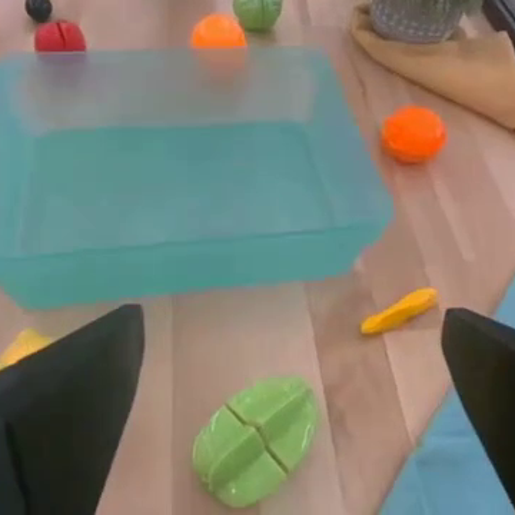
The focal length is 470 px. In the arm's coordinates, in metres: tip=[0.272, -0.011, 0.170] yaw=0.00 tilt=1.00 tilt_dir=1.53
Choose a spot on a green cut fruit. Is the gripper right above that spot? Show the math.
Green cut fruit: at (256, 437)
Where the gripper would land: (253, 470)
Error right in the image ≈ 0.001 m
Error up in the image ≈ 0.016 m
Image right, in the arm's axes = (cos(yaw), sin(yaw)) = (cos(0.00), sin(0.00)) = (1.000, 0.000)
Image up, in the arm's axes = (-sin(yaw), cos(yaw)) = (0.000, 1.000)
Move = error right · image right + error up · image up = 0.001 · (1.000, 0.000) + 0.016 · (0.000, 1.000) = (0.001, 0.016) m
New position = tip + move = (0.272, -0.011) + (0.001, 0.016) = (0.273, 0.005) m
Length of the move = √(0.001² + 0.016²) = 0.016 m
Lined up (within 0.02 m)? 0.016 < 0.02, so yes
